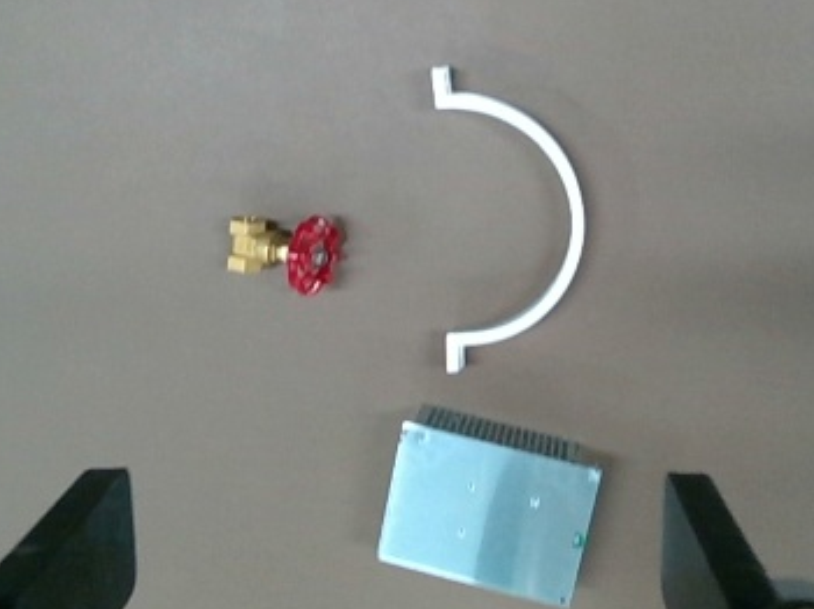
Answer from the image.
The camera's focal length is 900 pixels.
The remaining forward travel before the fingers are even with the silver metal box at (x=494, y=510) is 400 millimeters.
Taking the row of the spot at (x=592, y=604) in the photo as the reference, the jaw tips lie above it.
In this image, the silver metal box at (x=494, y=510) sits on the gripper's right.
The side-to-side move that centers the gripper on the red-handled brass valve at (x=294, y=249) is 92 millimeters to the left.
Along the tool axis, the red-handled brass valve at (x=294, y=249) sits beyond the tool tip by 411 millimeters.
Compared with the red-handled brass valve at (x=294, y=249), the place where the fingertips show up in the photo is lower.
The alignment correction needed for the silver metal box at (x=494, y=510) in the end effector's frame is 35 millimeters to the right and 185 millimeters down.
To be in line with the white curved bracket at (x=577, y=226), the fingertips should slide 87 millimeters to the right.
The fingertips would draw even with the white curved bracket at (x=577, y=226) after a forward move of 404 millimeters.
